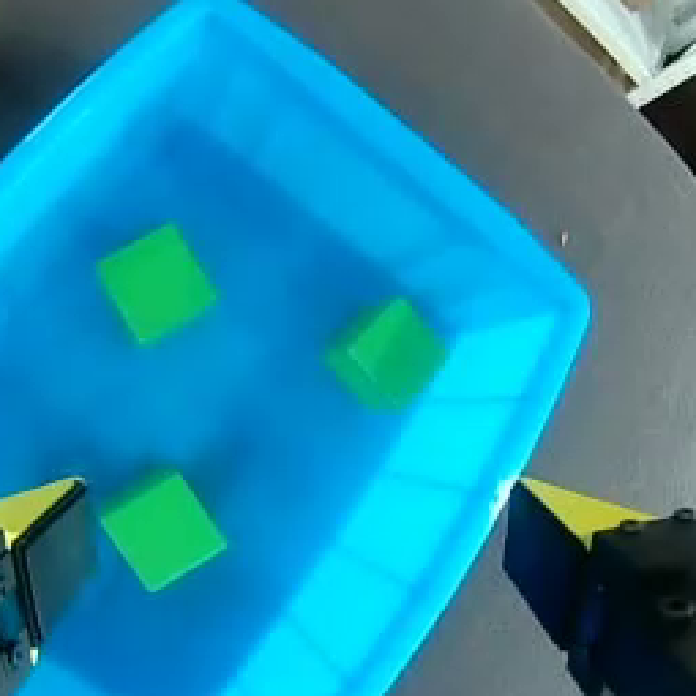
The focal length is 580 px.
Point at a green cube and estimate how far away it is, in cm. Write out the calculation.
Position in the image: (159, 279)
Endpoints: (132, 240), (181, 329)
Span in the image = sqrt((181 - 132)^2 + (329 - 240)^2) = 102 px
Physical span ≈ 3.2 cm
Depth = focal length * physical span / span in the image = 580 * 3.2 / 102 = 18.2 cm
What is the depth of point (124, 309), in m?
0.169
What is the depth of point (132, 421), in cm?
19.0
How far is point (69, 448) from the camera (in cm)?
18.1
